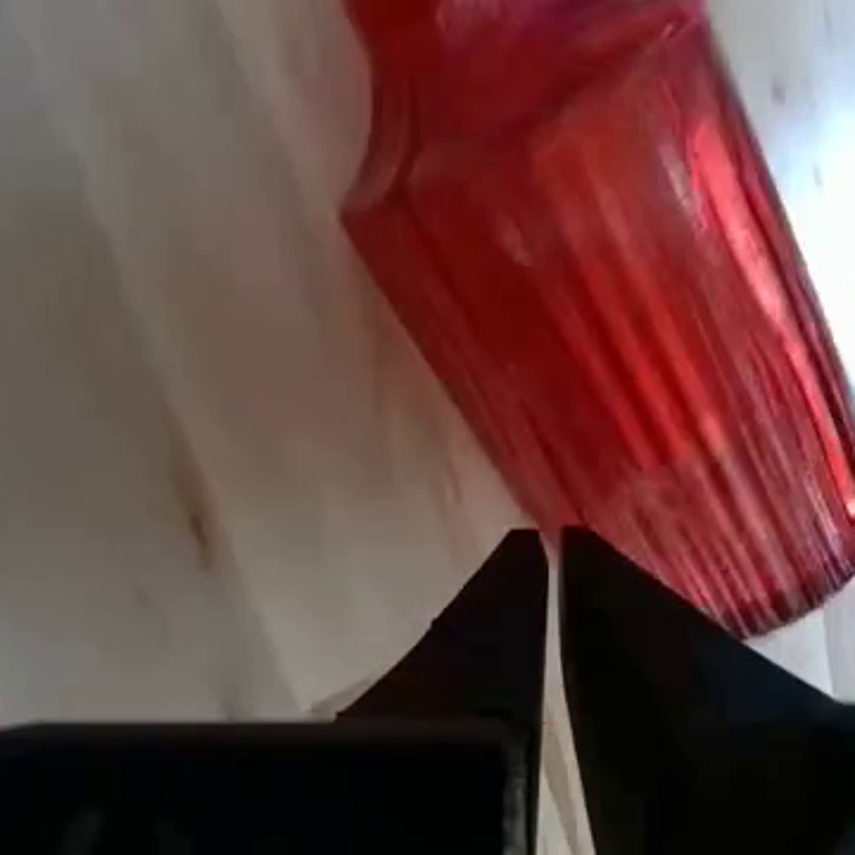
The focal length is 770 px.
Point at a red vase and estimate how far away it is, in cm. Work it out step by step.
Pixel: (566, 217)
Edges: (433, 367), (784, 221)
Size in pixels = √((784 − 433)² + (367 − 221)²) = 380 px
True size ≈ 6.1 cm
Depth = focal length × true size / size in pixels = 770 × 6.1 / 380 = 12.4 cm
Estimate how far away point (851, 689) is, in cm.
21.9
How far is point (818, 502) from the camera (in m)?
0.129
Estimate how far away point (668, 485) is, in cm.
12.5
